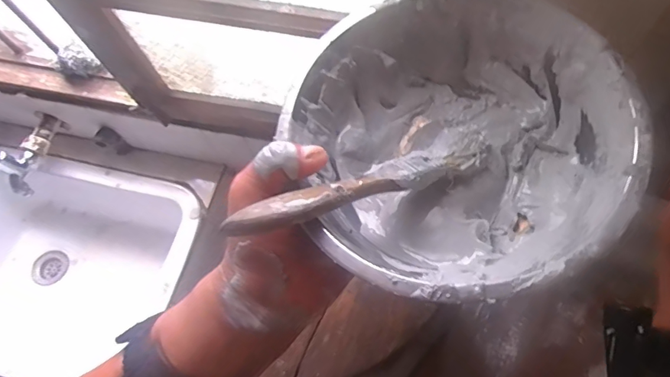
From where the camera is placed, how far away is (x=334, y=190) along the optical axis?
0.814 feet

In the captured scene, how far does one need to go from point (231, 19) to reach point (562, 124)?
1.146 ft

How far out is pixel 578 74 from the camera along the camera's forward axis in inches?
10.90

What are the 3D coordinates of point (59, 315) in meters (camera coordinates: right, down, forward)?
(-0.558, 0.258, 1.029)

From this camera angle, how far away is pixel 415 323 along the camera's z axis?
366 mm

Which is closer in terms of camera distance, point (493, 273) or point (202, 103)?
point (493, 273)

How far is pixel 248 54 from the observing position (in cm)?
60.8

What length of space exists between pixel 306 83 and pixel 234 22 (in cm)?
23.9

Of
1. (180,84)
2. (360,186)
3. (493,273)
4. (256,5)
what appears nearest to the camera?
(493,273)

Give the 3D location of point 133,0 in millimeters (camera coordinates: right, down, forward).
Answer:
(-214, -201, 510)

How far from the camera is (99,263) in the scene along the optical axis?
1026mm

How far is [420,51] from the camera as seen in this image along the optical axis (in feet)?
1.063

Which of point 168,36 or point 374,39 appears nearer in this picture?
point 374,39

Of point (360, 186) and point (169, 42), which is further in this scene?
point (169, 42)

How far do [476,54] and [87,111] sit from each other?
2.372ft

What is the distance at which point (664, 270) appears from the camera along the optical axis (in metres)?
0.316

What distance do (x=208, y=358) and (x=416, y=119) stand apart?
0.662ft

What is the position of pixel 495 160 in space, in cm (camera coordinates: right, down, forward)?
(10.6, -1.8, 29.5)

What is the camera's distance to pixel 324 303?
0.288 metres

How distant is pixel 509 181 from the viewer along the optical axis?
29.4 cm

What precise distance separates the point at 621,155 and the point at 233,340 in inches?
9.46

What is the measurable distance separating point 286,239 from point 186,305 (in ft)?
0.232

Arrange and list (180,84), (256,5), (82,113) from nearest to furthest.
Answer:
(256,5), (180,84), (82,113)
